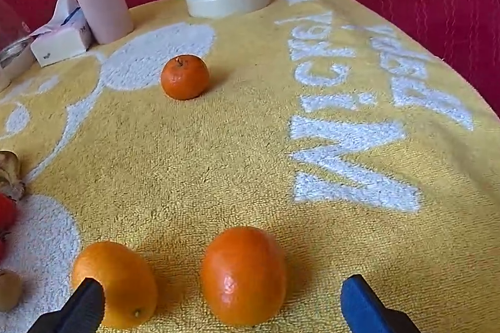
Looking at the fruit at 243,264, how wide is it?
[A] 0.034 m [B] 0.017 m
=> [A]
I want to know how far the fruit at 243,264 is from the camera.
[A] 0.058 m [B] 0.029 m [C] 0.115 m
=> [C]
